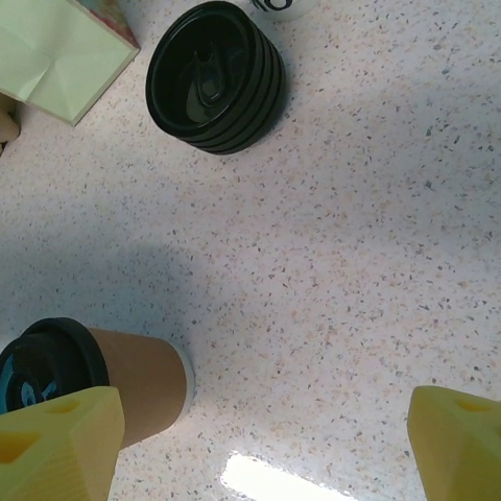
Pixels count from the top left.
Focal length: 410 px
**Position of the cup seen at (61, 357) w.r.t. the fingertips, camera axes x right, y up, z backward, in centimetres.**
(-10.2, -1.8, -11.5)

